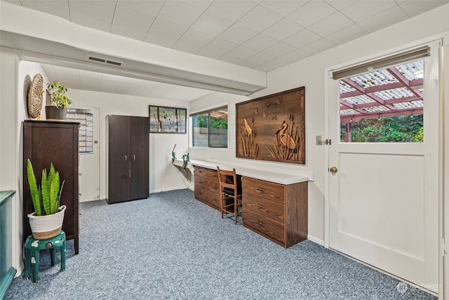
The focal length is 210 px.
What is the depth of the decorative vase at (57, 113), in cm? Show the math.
Edge pixels: (45, 112), (66, 113)
True size ≈ 25.6 cm
Size in pixels = √((66 − 45)² + (113 − 112)²) = 21 px
Distance = focal length × true size ÷ size in pixels = 210 × 25.6 ÷ 21 = 256.0 cm
